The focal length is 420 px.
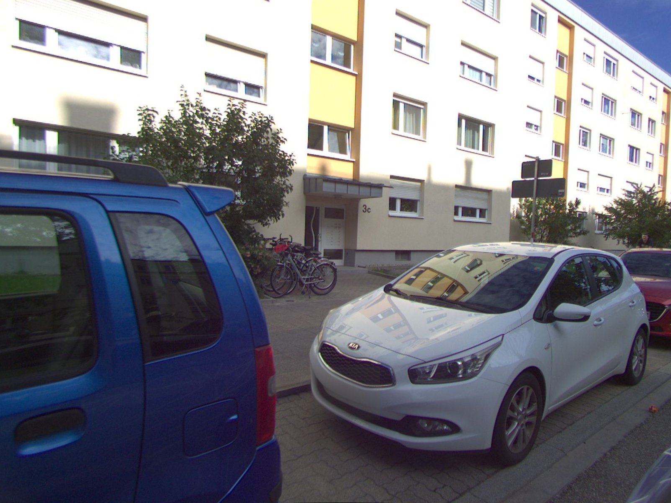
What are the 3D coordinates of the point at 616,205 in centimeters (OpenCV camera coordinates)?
(1772, -277, 2577)

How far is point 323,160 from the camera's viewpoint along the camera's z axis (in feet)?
43.2

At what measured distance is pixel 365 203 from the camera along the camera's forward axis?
13799 mm

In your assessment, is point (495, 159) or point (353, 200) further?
point (495, 159)

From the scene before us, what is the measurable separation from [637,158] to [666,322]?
34.2 metres

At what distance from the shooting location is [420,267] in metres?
4.33

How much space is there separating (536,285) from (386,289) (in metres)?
1.29

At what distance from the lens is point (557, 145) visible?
27.2 m

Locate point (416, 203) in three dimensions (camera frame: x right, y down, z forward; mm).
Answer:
(3147, -1750, 15910)

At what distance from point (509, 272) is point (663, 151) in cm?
4090

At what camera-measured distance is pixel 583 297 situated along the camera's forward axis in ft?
13.1

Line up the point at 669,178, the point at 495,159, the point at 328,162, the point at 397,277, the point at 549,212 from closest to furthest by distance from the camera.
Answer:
the point at 397,277 < the point at 328,162 < the point at 495,159 < the point at 549,212 < the point at 669,178

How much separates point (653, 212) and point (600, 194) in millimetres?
3550

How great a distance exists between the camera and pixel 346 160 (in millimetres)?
13692

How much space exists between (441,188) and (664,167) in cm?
3327

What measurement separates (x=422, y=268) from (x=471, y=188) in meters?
14.0

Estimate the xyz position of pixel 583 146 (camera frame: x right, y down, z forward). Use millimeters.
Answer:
(16656, -6774, 27385)

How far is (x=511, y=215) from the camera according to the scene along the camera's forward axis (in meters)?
18.5

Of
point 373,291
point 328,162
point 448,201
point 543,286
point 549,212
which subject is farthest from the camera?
point 549,212

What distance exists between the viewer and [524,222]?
22.1m

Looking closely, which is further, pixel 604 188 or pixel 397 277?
pixel 604 188

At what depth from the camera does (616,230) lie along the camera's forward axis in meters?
25.2
